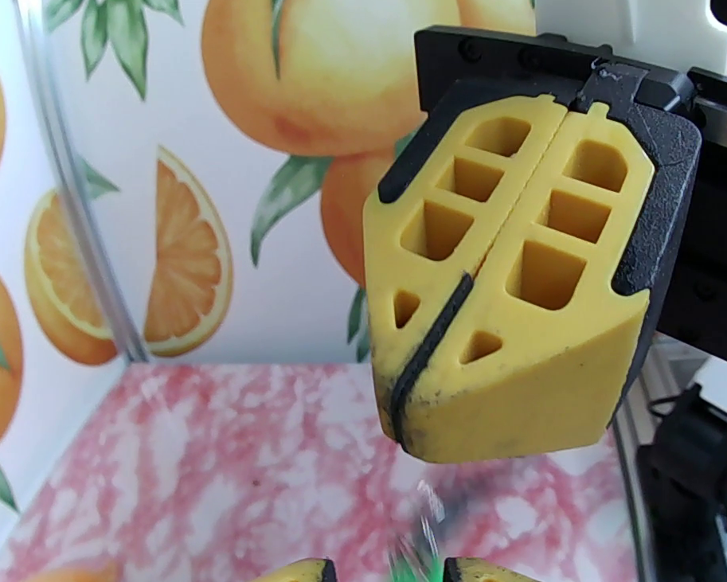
Q: What depth does the camera see the spot at pixel 279,121 at? Round it. Say it as you would aloud.
A: Twenty-five inches.
Q: If I drew a straight line from the spot at pixel 279,121 to the spot at pixel 29,232, how long would it be? Round it. Say it as you would aloud.
A: Fifteen inches.
Q: What's the distance from my viewpoint to the spot at pixel 23,225? Round it. Say it as you would aloud.
A: Twenty-four inches.
Q: Now determine: the spot at pixel 560,161 or the spot at pixel 29,232, which is farther from the camera?
A: The spot at pixel 29,232.
Q: i need the depth for the spot at pixel 311,484
Round it. Say it as you would aloud.
A: Twenty-one inches.
Q: Figure out whether the spot at pixel 71,449 or the spot at pixel 569,142 is nearer the camera.
A: The spot at pixel 569,142.
Q: How much is the distance from the spot at pixel 71,449 to the spot at pixel 311,484? Round it. Say it as you would aloud.
A: Fifteen inches.
